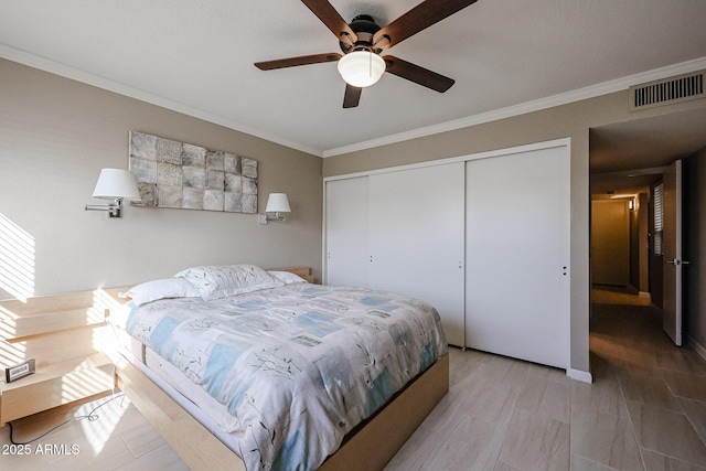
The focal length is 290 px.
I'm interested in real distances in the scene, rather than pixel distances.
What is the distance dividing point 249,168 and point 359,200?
1508 millimetres

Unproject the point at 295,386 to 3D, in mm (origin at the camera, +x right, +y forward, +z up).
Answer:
(-230, 1167, -601)

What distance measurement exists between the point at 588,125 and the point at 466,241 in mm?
1468

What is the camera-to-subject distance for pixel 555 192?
8.98 feet

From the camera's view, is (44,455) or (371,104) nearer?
(44,455)

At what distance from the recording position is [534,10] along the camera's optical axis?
1.65 metres

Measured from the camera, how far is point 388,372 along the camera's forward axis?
1638 mm

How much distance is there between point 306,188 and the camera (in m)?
4.20

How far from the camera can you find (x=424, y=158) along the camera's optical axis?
3508 millimetres

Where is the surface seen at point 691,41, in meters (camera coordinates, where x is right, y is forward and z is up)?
(2.18, 1.89, 1.25)

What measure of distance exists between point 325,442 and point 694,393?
3035 mm

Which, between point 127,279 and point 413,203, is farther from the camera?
point 413,203

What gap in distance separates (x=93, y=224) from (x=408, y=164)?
10.3 feet

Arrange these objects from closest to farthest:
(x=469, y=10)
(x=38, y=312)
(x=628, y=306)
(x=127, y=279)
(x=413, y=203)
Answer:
(x=469, y=10) → (x=38, y=312) → (x=127, y=279) → (x=413, y=203) → (x=628, y=306)

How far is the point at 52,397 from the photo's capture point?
6.20 ft

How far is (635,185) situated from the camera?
17.3 ft

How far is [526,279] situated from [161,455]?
316cm

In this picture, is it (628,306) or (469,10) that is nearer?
(469,10)

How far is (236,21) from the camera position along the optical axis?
5.79ft

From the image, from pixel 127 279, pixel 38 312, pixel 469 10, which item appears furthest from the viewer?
pixel 127 279

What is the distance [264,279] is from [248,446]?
6.65 ft

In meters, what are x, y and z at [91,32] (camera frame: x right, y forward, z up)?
(-1.67, 1.87, 1.29)

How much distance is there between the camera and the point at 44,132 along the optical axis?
217 centimetres
